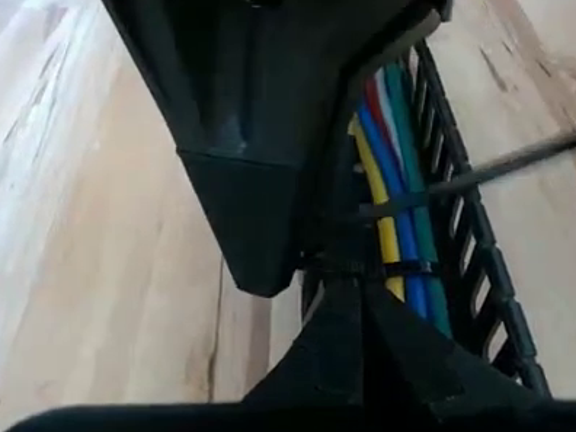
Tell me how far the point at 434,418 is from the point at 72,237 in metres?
0.238

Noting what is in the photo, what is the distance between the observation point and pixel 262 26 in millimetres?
93

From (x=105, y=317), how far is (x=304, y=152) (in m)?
0.165

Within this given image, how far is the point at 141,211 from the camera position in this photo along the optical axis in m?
0.261

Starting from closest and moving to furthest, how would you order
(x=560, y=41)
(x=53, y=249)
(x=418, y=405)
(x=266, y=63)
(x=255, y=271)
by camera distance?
1. (x=418, y=405)
2. (x=266, y=63)
3. (x=255, y=271)
4. (x=53, y=249)
5. (x=560, y=41)

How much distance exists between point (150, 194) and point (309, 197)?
0.585ft

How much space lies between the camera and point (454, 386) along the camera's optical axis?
0.196 feet

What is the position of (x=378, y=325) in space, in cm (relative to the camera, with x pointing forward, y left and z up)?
(8.3, -1.6, -1.9)

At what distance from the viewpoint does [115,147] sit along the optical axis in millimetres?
293

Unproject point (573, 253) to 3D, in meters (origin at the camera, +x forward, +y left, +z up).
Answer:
(0.219, -0.139, -0.018)

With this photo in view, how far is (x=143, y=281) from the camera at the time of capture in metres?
0.235

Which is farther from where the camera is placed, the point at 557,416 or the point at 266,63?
the point at 266,63

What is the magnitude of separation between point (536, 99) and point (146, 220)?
9.56 inches

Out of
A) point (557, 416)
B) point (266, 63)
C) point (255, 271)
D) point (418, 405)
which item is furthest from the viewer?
point (255, 271)

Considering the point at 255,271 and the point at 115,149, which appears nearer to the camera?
the point at 255,271

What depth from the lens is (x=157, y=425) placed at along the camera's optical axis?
0.114ft

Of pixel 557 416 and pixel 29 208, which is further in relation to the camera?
pixel 29 208

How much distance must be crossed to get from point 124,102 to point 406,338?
289 millimetres

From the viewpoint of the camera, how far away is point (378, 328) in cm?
8.2

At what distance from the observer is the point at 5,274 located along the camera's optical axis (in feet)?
0.808

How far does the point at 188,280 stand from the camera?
0.233 metres

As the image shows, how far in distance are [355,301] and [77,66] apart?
32.4 centimetres

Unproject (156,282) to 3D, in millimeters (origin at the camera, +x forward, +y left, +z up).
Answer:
(235, 64, -33)
